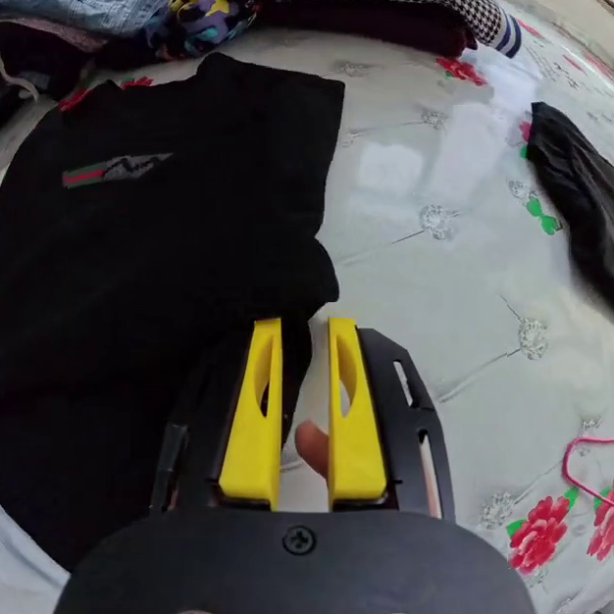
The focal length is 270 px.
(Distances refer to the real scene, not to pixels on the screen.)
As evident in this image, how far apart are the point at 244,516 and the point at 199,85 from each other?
44.4 cm

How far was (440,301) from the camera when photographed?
227mm

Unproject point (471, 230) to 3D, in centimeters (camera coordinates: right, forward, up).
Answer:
(16.6, 24.6, 7.9)

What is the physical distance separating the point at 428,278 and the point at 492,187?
0.158 meters

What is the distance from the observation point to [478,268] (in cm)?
23.5

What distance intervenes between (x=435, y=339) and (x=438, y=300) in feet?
0.114

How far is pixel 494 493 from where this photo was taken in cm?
18.3

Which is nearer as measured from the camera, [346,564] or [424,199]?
[346,564]

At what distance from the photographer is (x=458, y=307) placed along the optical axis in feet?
0.739

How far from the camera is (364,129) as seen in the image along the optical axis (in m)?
0.281

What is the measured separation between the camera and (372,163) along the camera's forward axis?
266mm

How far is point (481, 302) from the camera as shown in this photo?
8.90 inches

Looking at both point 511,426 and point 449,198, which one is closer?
point 511,426

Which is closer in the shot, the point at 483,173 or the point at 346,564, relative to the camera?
the point at 346,564

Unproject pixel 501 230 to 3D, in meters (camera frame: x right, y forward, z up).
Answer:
(0.207, 0.247, 0.083)

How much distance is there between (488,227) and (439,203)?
5.9 cm

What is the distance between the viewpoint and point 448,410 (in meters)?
0.203
